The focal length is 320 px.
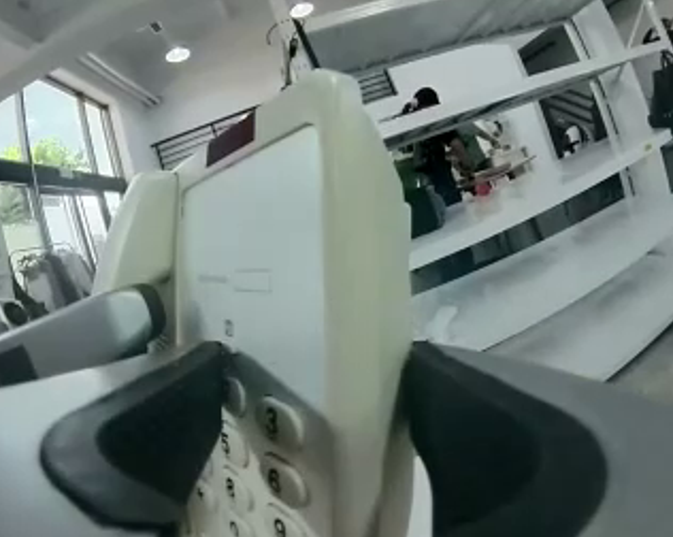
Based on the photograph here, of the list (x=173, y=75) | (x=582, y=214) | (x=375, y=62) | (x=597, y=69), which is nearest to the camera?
(x=597, y=69)

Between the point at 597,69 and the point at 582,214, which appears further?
the point at 582,214

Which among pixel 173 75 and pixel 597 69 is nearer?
pixel 597 69

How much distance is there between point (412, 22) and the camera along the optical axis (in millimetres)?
1021

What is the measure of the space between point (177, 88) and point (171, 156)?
63.62 inches

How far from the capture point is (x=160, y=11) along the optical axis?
1.286m

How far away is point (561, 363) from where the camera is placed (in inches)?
56.26

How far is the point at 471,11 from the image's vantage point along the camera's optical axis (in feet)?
3.460

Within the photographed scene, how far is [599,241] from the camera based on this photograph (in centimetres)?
139.2

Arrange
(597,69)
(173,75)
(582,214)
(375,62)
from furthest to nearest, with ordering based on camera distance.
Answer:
(173,75), (582,214), (375,62), (597,69)

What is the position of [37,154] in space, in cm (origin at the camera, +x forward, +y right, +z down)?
(340.5, -445.5, -144.0)

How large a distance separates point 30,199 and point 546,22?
5889 mm

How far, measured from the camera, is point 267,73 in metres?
6.035

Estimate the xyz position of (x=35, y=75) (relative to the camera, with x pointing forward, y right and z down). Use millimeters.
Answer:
(1282, -1937, -1113)

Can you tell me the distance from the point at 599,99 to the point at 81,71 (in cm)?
753.1

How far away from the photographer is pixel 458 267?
2.267 meters

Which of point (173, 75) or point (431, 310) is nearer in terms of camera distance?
point (431, 310)

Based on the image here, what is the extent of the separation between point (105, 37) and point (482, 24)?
2173 mm

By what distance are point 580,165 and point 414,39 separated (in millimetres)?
990

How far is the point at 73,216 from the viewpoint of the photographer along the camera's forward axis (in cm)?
414.6

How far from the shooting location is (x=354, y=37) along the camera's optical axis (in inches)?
40.08

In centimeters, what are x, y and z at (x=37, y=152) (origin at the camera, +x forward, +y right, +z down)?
(340.9, -447.3, -147.7)

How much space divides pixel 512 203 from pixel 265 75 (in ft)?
21.934
